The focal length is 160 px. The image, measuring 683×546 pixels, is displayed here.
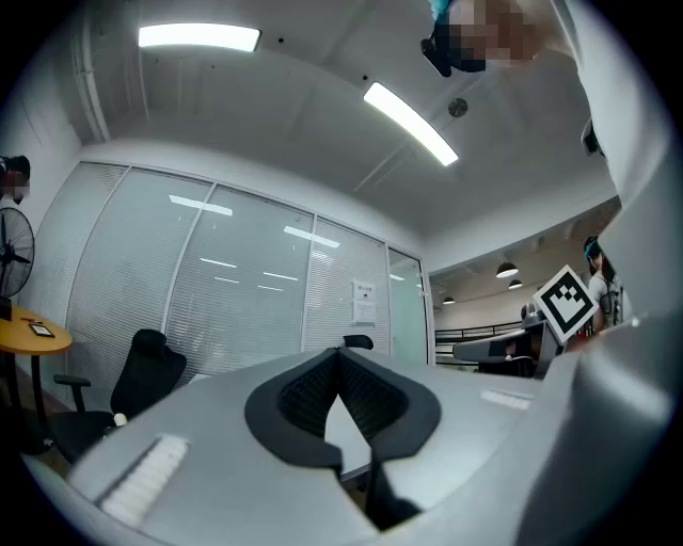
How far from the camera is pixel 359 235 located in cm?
204.6

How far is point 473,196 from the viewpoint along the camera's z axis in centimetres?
228.8

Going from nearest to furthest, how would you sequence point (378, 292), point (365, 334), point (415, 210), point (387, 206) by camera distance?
1. point (365, 334)
2. point (378, 292)
3. point (387, 206)
4. point (415, 210)

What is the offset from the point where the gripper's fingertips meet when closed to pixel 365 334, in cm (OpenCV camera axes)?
(27.7, 62.9, 155.6)

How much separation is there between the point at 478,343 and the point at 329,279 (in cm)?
149.3

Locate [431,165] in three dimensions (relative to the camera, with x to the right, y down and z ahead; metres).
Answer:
(1.539, -1.766, 2.184)

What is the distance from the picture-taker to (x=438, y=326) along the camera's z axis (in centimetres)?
583.1

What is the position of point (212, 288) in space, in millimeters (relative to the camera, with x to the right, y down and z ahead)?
(-967, 130, 1048)

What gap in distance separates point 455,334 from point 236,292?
22.592 feet

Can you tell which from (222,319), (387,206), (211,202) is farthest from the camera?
(387,206)

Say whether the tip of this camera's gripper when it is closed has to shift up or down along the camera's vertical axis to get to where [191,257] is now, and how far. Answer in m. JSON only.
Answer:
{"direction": "up", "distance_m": 0.164}

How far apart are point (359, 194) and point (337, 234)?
92.9 cm

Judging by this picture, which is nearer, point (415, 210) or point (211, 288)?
point (211, 288)

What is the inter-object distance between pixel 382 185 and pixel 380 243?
1342mm

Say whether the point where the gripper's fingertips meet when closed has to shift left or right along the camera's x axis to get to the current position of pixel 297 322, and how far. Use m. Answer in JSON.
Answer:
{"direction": "left", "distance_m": 0.370}

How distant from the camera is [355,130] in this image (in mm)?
1854

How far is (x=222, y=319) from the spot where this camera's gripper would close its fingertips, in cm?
131.1

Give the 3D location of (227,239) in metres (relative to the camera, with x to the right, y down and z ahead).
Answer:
(-0.946, -0.274, 1.199)

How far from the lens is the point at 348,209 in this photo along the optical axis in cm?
208.5

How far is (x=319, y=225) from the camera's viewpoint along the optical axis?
5.752ft

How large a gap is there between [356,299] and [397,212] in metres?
1.954

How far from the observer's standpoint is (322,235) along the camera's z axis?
5.702 feet

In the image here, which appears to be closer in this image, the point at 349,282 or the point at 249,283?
the point at 249,283

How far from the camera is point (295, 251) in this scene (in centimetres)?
150.7

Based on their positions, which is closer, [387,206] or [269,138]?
[269,138]

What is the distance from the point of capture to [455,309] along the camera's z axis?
18.018ft

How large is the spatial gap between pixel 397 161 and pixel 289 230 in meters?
1.964
